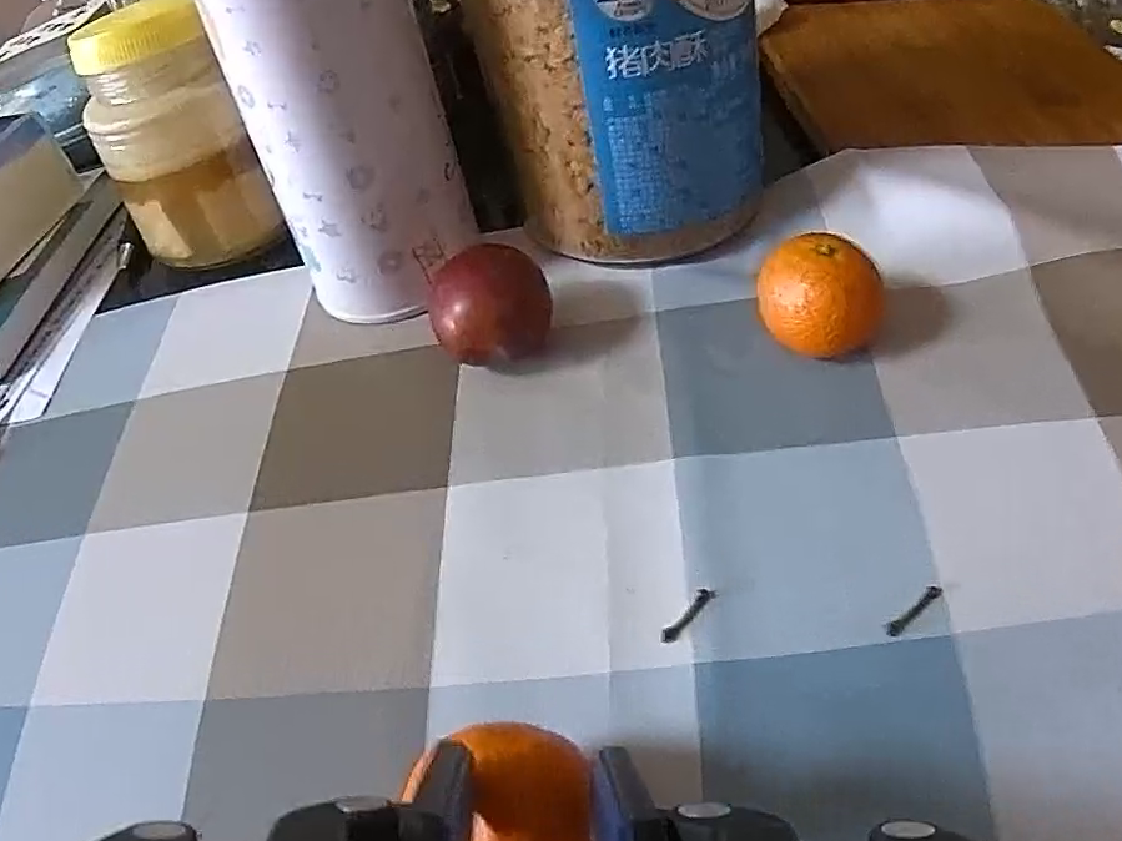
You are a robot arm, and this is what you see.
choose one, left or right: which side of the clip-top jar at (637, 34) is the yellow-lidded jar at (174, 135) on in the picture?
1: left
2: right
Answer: 1
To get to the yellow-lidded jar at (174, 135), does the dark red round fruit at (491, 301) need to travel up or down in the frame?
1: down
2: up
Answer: 2
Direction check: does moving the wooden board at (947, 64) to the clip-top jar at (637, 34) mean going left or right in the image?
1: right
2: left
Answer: 2
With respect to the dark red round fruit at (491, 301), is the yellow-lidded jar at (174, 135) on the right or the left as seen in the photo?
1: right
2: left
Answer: 2
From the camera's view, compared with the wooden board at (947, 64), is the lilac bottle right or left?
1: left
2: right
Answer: 1
